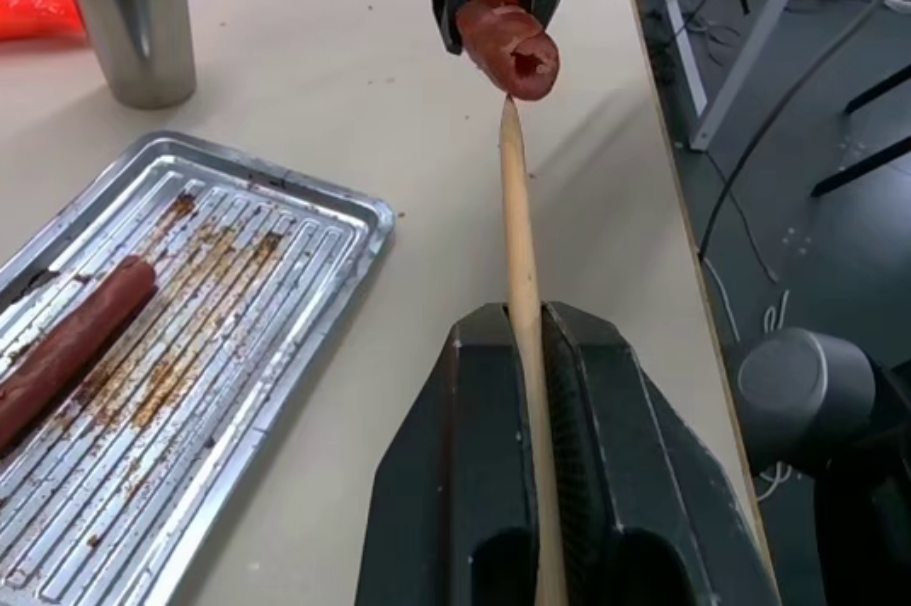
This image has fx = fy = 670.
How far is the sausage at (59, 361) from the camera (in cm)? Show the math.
True size ≈ 1.8 cm
Opposite edges: (40, 341), (74, 377)
Size in pixels = √((74 - 40)² + (377 - 341)²) = 50 px
Distance = focal length · true size / size in pixels = 670 · 1.8 / 50 = 24.1 cm
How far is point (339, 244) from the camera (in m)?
0.320
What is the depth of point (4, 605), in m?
0.204
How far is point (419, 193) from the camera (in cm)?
35.4
